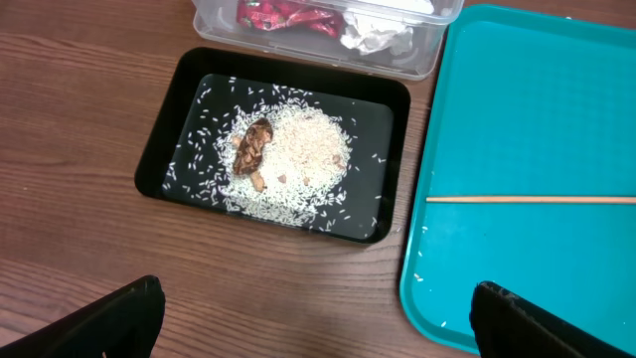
the small brown food scrap at [259, 134] left or right of hand - Left.
the small brown food scrap at [259, 134] forward offset from fingertips along the gripper's pointing direction - 28 cm.
the chopstick distance (gripper tips) - 29 cm.
